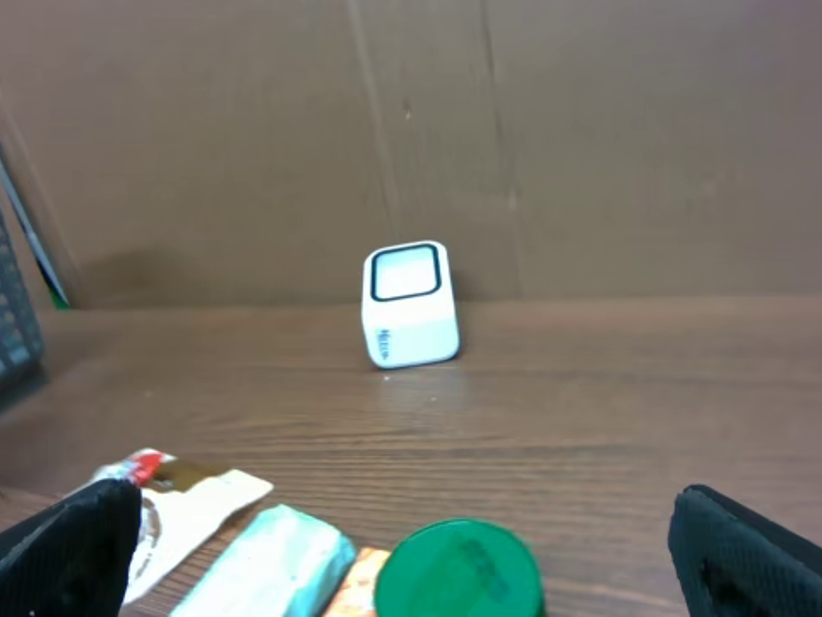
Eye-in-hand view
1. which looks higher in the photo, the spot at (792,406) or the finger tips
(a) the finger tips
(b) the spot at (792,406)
b
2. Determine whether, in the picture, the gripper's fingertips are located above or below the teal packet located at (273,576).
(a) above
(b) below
a
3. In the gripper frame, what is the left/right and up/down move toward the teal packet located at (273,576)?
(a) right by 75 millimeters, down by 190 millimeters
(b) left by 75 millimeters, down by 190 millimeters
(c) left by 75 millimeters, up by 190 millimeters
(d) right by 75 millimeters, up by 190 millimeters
b
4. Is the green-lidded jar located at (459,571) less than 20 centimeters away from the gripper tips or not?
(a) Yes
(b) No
a
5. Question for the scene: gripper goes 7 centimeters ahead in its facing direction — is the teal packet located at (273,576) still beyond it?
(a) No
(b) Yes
b
